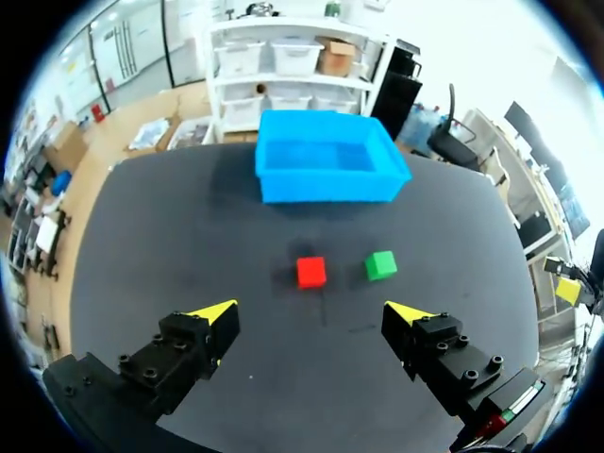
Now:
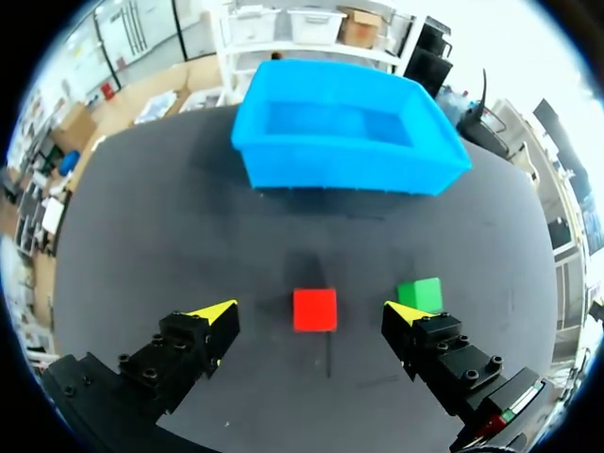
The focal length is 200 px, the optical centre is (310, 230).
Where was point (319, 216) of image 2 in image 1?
[309, 219]
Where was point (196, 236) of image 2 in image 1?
[227, 235]
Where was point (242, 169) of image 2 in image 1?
[254, 191]
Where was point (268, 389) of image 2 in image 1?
[283, 337]
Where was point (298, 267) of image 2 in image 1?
[298, 250]
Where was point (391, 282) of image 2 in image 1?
[360, 258]
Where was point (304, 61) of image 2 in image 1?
[293, 111]
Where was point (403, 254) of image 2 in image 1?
[367, 240]
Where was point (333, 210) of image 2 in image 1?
[318, 215]
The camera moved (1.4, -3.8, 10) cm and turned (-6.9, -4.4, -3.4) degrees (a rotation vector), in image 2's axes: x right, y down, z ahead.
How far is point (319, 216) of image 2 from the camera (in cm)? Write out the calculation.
In image 1: (309, 219)
Lens distortion: small
Without the rotation = (309, 219) rotated by (6.9, 4.4, 3.4) degrees = (326, 195)
Parallax in y = 195 - 216 = -21 px
Pixels from centre = 195 - 230 = -35 px
Depth = (focal length · move down - pixels from centre · move ahead) / parallax = (200 · (-3.8) - (-35) · 10) / (-21) = (-760 - (-350)) / (-21) = -410 / (-21) = 19.5 cm
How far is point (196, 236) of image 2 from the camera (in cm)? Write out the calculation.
In image 1: (227, 235)
Lens distortion: too large to triangulate
Depth ≈ 17.0 cm
